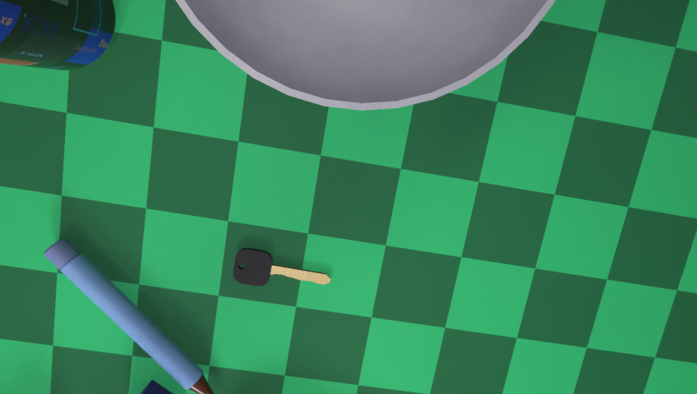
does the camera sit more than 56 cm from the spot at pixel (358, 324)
No.
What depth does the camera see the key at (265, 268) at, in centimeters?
26.1 cm.
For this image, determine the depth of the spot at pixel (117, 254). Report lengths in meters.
0.258 m.
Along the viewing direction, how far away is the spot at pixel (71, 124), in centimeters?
24.3 cm.
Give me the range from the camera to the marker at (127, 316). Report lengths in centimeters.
25.3 cm.
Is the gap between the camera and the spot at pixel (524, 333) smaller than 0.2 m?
No.
